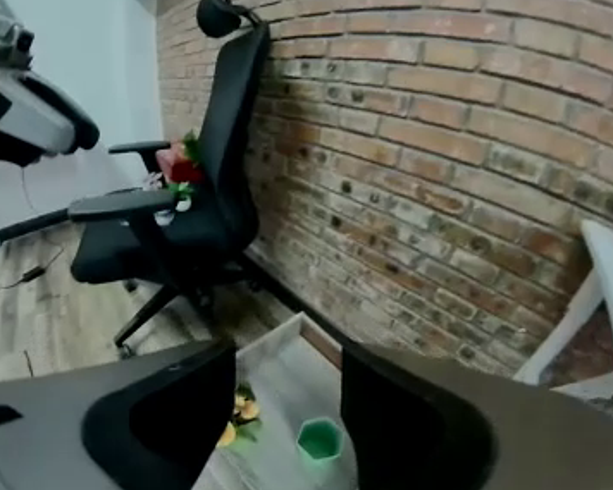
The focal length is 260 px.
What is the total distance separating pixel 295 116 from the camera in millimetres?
720

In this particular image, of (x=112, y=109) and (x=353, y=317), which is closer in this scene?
(x=353, y=317)

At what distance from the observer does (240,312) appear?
1.08 meters

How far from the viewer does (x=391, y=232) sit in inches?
25.76

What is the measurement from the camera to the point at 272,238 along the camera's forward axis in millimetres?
1036

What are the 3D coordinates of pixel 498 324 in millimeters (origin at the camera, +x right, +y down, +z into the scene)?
(447, 192, 536)

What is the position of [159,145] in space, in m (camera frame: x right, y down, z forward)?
(-0.585, -0.389, 0.901)

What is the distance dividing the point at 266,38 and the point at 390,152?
38.0 cm

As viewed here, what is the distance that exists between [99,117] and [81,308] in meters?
1.21

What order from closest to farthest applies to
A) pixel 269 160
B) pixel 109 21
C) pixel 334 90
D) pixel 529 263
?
pixel 529 263, pixel 334 90, pixel 269 160, pixel 109 21

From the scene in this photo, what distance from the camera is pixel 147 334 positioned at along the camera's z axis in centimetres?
91.4

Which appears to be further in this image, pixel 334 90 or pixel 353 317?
pixel 353 317

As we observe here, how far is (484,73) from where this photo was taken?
37.5cm

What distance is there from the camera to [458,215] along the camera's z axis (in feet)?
1.71

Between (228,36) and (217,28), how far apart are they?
215mm

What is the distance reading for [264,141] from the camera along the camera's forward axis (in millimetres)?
858

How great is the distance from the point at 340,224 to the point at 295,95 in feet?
1.33

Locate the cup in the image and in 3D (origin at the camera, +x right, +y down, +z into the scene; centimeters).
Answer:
(319, 439), at (2.5, 32.6, 39.2)
